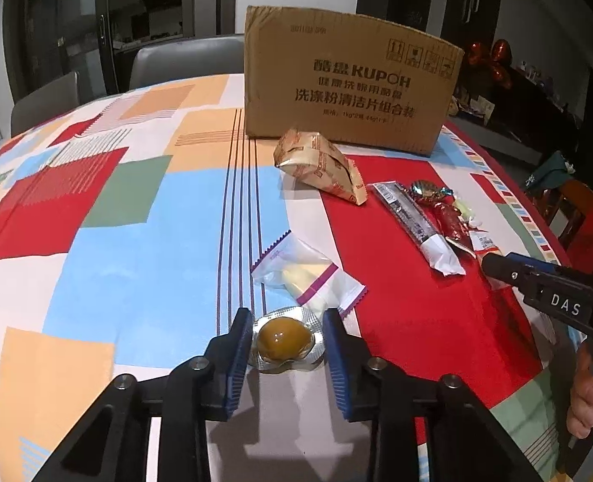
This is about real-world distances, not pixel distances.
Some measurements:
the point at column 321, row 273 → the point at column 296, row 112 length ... 7 inches
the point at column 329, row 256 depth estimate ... 7 inches
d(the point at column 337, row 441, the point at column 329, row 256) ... 5 inches
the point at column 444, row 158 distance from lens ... 12 inches
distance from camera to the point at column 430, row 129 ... 10 inches
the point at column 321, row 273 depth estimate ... 6 inches
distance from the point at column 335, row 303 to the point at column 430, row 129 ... 10 inches
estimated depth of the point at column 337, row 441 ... 4 inches
